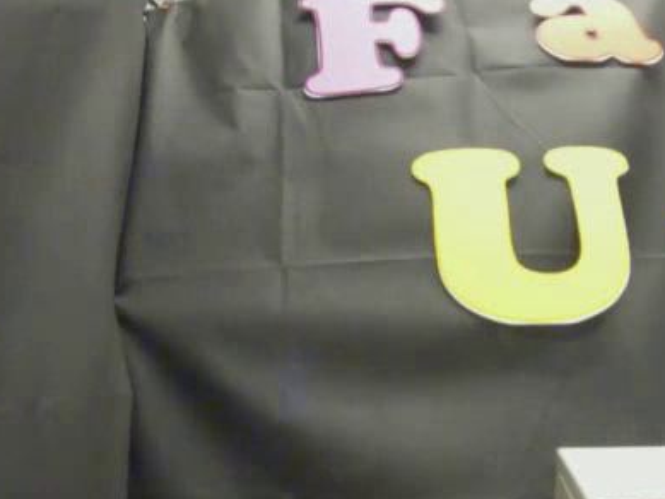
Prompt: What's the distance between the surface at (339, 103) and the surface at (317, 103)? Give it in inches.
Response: about 1.7 inches

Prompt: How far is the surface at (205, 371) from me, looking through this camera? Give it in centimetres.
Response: about 84.5 centimetres

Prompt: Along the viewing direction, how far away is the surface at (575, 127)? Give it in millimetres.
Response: about 913 millimetres

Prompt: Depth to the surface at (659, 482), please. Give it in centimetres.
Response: about 44.6 centimetres

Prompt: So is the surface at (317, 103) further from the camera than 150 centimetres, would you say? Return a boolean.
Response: false

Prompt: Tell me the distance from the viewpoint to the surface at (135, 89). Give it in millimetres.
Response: about 1058 millimetres

